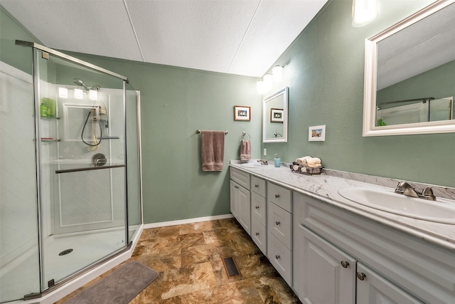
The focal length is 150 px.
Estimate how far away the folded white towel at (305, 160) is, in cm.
141.2
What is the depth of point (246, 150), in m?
2.273
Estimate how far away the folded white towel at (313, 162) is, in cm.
133.5
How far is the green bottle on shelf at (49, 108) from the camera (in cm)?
151.7
